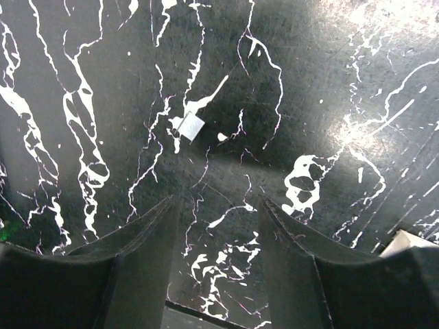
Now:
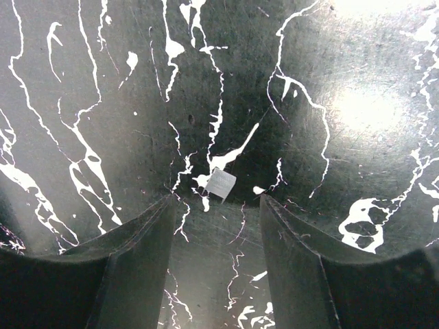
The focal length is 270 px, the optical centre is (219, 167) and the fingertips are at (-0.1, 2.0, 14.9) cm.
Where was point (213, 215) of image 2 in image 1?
[182, 157]
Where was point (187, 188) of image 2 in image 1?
[163, 129]
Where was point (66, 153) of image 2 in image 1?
[62, 82]
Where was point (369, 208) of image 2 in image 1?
[309, 164]
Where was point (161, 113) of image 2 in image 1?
[150, 56]
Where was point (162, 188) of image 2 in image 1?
[142, 126]
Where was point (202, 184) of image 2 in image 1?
[176, 126]
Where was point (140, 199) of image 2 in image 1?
[121, 135]
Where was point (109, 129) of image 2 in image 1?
[104, 65]
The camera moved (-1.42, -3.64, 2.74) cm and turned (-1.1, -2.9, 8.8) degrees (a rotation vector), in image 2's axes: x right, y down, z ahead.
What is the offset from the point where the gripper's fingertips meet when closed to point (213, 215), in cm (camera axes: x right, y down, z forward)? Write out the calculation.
In image 1: (182, 157)
Lens distortion: small
With the camera's turn undone = (182, 157) rotated by (1.1, 2.9, -8.8) degrees = (194, 157)
Shift in y = 157 - 215 = -58 px
Pixels from centre = 157 - 167 = -10 px
Depth = (focal length × move down - pixels from centre × move ahead) / shift = (270 × (-3.64) - (-10) × 2.74) / (-58) = (-982.8 - (-27.4)) / (-58) = -955.4 / (-58) = 16.5 cm
Right of the camera = (x - centre x) × depth / focal length = (213 - 219) × 16.5 / 270 = -0.4 cm
Down from the camera = (y - centre y) × depth / focal length = (215 - 167) × 16.5 / 270 = 2.9 cm
Offset = (right, down, depth) - fingertips = (-0.4, 2.9, 16.5) - (-0.1, 2.0, 14.9) = (-0.3, 0.9, 1.6) cm
Between the fingers? no
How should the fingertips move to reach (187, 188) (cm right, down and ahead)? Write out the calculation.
In image 1: (163, 129)
Lens distortion: small
With the camera's turn undone = (163, 129) rotated by (1.1, 2.9, -8.8) degrees = (171, 132)
Shift in y = 132 - 188 = -56 px
Pixels from centre = 132 - 167 = -35 px
Depth = (focal length × move down - pixels from centre × move ahead) / shift = (270 × (-3.64) - (-35) × 2.74) / (-56) = (-982.8 - (-95.9)) / (-56) = -886.9 / (-56) = 15.8 cm
Right of the camera = (x - centre x) × depth / focal length = (187 - 219) × 15.8 / 270 = -1.9 cm
Down from the camera = (y - centre y) × depth / focal length = (188 - 167) × 15.8 / 270 = 1.2 cm
Offset = (right, down, depth) - fingertips = (-1.9, 1.2, 15.8) - (-0.1, 2.0, 14.9) = (-1.8, -0.8, 0.9) cm
Between the fingers? maybe
